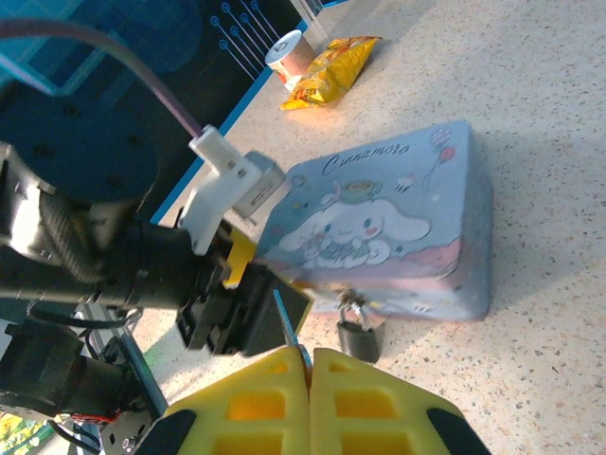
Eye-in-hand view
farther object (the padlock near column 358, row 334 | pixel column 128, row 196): The padlock near column 358, row 334
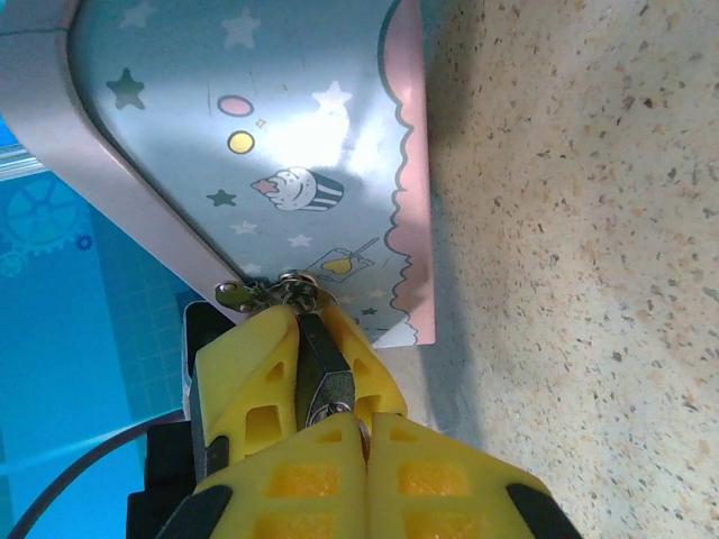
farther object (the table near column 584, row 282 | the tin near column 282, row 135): The table
